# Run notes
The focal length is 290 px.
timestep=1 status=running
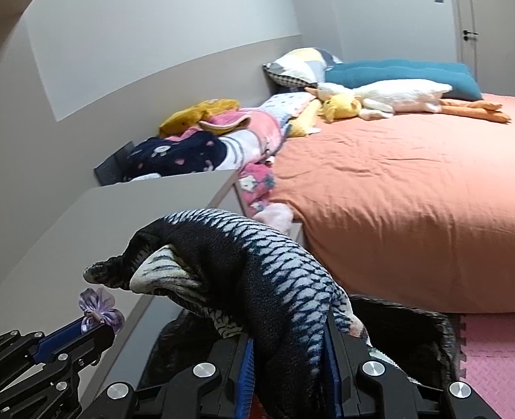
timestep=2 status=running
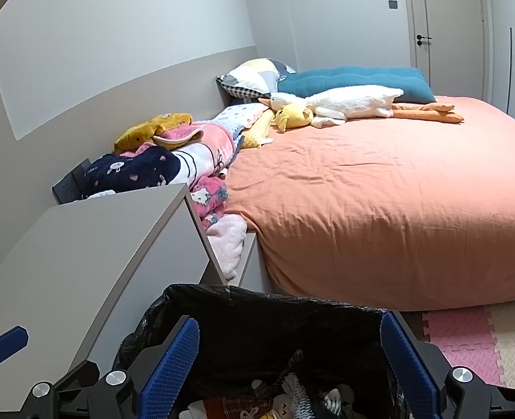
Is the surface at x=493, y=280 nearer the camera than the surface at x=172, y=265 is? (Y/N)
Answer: N
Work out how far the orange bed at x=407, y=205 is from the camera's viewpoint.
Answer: around 30.8 in
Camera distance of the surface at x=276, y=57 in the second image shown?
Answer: around 102.4 in
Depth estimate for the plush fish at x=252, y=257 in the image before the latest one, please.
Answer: around 4.1 in
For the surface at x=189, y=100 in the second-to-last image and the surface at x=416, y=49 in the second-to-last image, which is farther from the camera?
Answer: the surface at x=416, y=49 in the second-to-last image
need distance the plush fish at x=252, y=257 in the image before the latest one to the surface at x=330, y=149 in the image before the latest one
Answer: around 42.9 in
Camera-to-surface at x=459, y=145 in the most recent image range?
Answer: around 39.5 in
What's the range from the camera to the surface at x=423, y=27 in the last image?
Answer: around 81.4 in
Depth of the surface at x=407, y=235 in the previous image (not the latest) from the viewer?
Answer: around 28.9 in
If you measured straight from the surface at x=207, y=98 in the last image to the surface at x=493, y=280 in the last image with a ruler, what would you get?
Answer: around 66.6 in
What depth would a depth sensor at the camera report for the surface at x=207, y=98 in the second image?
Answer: around 64.4 in
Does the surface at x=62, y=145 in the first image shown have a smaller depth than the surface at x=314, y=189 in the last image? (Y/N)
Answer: Y
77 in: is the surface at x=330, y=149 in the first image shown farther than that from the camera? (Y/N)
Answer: N
